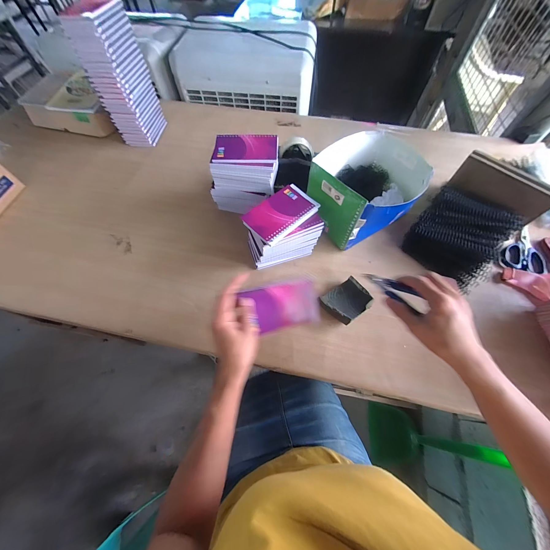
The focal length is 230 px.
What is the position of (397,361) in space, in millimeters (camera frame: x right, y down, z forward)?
(228, 161, 432)

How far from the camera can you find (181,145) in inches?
30.47

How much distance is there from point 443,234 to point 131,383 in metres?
1.538

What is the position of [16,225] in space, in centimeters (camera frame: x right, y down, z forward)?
(-66.7, -12.8, 59.7)

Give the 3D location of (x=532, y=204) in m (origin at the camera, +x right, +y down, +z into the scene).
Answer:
(0.574, -0.158, 0.515)

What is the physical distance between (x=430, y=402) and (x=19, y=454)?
190.7cm

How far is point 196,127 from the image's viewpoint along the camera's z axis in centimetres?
81.4

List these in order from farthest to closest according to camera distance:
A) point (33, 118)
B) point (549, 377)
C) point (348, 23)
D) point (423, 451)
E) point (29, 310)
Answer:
point (348, 23) → point (423, 451) → point (33, 118) → point (29, 310) → point (549, 377)

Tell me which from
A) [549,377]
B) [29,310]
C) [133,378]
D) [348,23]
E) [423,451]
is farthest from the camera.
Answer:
[348,23]

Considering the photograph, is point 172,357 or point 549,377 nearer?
point 549,377

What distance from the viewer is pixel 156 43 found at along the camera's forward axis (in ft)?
2.716

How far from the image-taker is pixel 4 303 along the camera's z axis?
50.6 centimetres

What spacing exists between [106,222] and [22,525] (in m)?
1.554

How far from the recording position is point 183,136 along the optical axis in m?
0.793

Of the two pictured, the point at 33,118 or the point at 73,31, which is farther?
the point at 33,118

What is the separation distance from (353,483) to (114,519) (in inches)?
59.72

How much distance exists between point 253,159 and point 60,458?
171.4 centimetres

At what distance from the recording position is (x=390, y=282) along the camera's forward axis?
0.357 meters

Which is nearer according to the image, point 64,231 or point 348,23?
point 64,231

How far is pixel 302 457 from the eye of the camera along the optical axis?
1.401 feet

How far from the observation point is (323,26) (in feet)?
5.812

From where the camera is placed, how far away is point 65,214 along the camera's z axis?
0.622 meters

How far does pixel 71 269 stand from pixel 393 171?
81.6 cm
